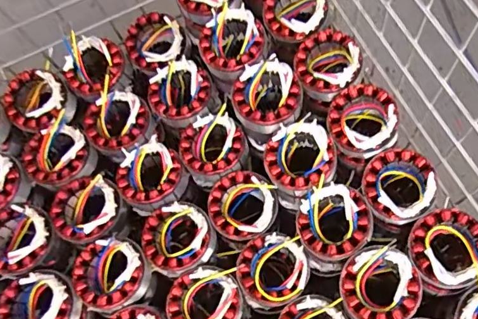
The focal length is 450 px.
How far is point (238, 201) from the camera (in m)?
0.552
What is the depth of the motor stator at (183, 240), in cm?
56.2
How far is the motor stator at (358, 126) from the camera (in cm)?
55.1
